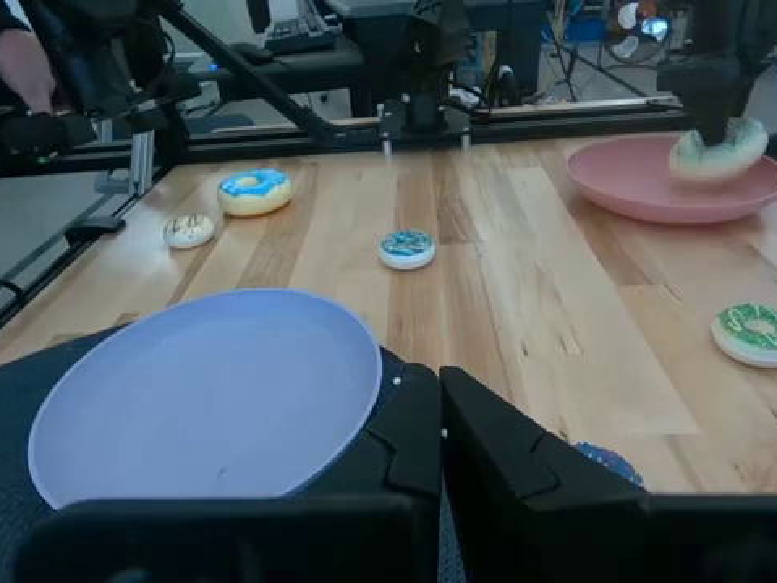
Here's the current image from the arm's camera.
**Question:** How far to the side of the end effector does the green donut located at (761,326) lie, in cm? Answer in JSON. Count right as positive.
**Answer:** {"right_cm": 22.4}

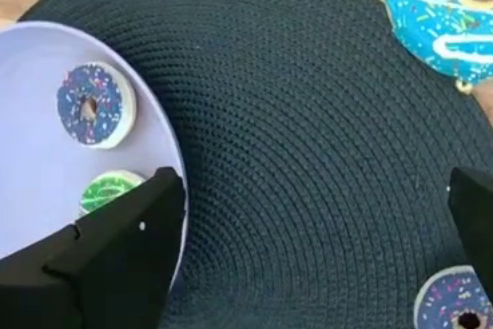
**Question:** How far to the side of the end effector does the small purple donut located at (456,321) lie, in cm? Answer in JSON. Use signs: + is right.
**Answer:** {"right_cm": 7.2}

